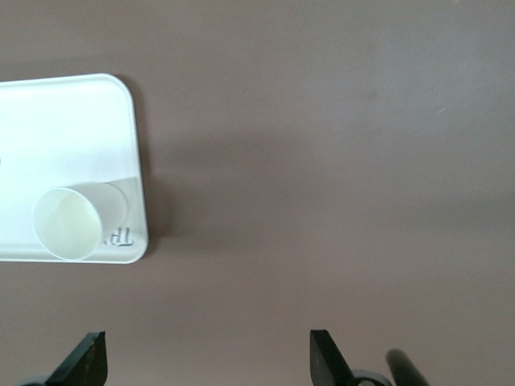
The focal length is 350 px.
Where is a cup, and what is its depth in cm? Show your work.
Location: (56, 215)
Endpoints: (44, 247), (107, 184)
Apparent size = √((107 − 44)² + (247 − 184)²) = 89 px
Real size ≈ 9.3 cm
Depth = focal length × real size / apparent size = 350 × 9.3 / 89 = 36.6 cm
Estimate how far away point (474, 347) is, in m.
0.392
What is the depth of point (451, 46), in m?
0.324
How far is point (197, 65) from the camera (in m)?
0.364
